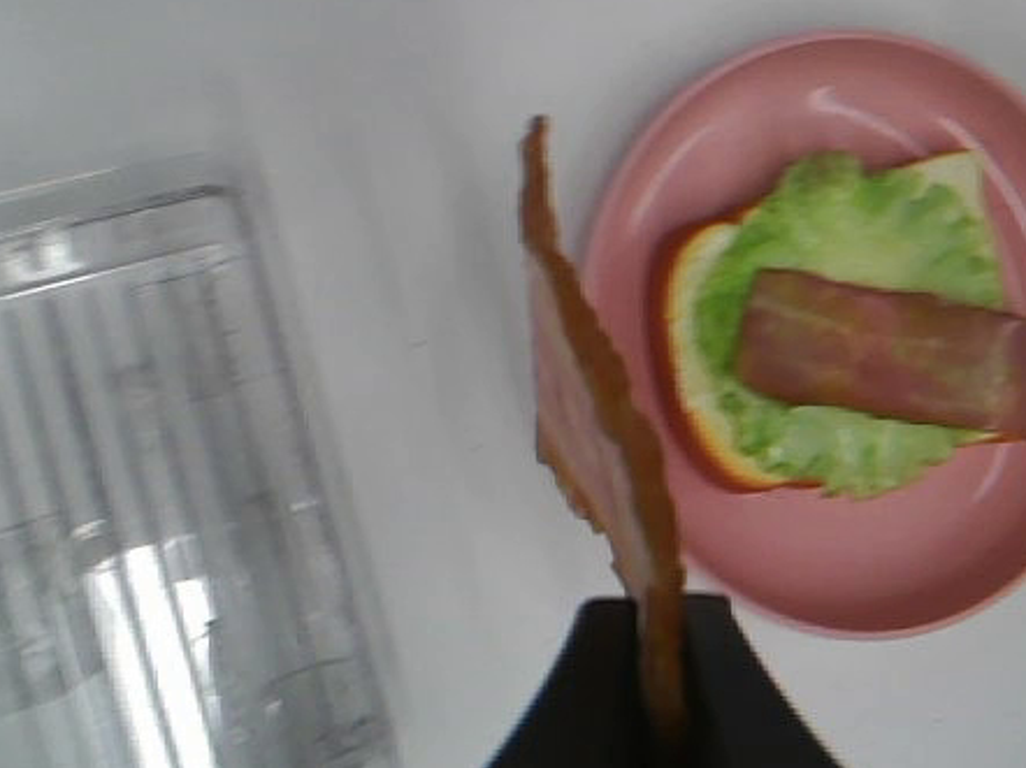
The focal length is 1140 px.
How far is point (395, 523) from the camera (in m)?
0.371
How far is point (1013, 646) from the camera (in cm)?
43.6
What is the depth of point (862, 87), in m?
0.409
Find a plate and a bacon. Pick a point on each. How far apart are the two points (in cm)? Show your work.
Plate: at (899, 562), depth ≈ 41.1 cm
Bacon: at (915, 358), depth ≈ 39.3 cm
Difference in the image plane ≈ 7.3 cm
Depth difference = 41.1 − 39.3 = 1.8 cm
Total distance = √(difference in the image plane² + depth difference²) = √(7.3² + 1.8²) = 7.5 cm
